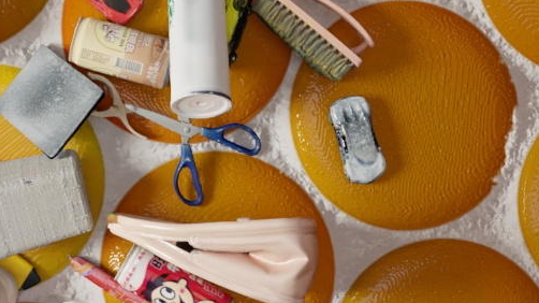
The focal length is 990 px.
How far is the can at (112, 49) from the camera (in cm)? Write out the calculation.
Endpoints: (71, 39), (168, 65)
True size ≈ 11.5 cm
Size in pixels = √((168 - 71)² + (65 - 39)²) = 100 px
Distance = focal length × true size / size in pixels = 990 × 11.5 / 100 = 113.8 cm
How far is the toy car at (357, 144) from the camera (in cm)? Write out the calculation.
Endpoints: (345, 97), (369, 183)
True size ≈ 10.4 cm
Size in pixels = √((369 - 345)² + (183 - 97)²) = 89 px
Distance = focal length × true size / size in pixels = 990 × 10.4 / 89 = 115.7 cm
